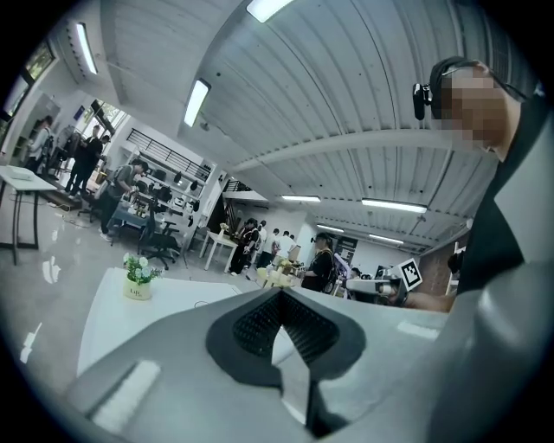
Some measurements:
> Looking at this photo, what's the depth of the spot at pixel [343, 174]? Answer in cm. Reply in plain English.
I'd say 237cm.
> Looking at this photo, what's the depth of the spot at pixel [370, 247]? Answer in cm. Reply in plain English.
I'd say 444cm.
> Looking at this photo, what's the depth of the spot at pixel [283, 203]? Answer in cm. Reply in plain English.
I'd say 499cm.
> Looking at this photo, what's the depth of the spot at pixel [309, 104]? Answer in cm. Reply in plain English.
I'd say 126cm.
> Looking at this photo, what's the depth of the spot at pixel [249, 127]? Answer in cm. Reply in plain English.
I'd say 200cm.
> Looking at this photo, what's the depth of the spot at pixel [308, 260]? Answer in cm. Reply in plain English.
I'd say 503cm.
